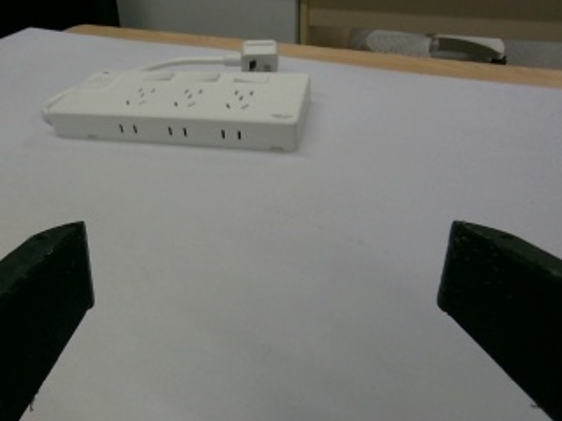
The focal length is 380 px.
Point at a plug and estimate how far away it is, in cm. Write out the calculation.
Location: (259, 57)
Endpoints: (241, 56), (278, 56)
Size in the image = 278 - 241 = 37 px
True size: about 3.4 cm
Distance = focal length * true size / size in the image = 380 * 3.4 / 37 = 34.9 cm
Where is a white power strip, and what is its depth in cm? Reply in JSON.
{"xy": [202, 109], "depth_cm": 29.2}
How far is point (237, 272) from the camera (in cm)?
20.3
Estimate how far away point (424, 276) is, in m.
0.19
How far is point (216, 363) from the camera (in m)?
0.17
